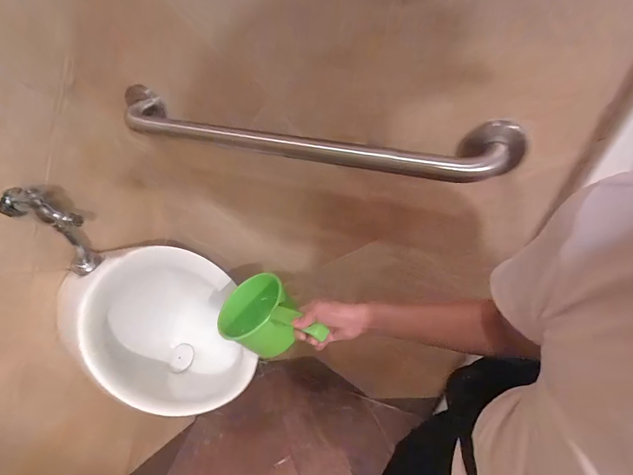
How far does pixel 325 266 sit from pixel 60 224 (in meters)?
0.484

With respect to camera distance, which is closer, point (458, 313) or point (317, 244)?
point (458, 313)

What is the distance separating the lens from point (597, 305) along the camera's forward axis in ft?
0.596

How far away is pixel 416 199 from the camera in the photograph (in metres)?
0.503

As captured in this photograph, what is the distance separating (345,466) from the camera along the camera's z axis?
1043 millimetres

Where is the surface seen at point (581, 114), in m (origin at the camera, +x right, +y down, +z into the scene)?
(0.301, -0.139, 0.358)

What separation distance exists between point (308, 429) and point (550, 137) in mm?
1144

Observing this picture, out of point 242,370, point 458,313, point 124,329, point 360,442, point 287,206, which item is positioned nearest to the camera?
point 458,313

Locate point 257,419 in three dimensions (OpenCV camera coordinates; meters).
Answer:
(-0.213, 0.656, 1.137)

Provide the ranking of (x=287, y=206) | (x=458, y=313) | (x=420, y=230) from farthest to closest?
(x=287, y=206)
(x=420, y=230)
(x=458, y=313)

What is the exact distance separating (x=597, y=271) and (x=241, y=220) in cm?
63.5

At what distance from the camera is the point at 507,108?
37.1cm

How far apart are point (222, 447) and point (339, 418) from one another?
1.368ft

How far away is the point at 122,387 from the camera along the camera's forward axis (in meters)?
0.562

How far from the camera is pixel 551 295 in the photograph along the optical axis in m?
0.210

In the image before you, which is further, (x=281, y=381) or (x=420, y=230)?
(x=281, y=381)

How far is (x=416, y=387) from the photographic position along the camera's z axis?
38.98 inches

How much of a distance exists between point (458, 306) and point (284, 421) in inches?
37.94

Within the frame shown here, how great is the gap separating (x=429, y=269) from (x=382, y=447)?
2.600ft

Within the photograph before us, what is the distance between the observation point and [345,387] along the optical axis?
47.14 inches

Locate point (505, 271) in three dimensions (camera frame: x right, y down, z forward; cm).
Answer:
(18.1, 3.3, 30.3)

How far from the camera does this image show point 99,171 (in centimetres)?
68.1

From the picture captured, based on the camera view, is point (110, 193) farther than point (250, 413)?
No
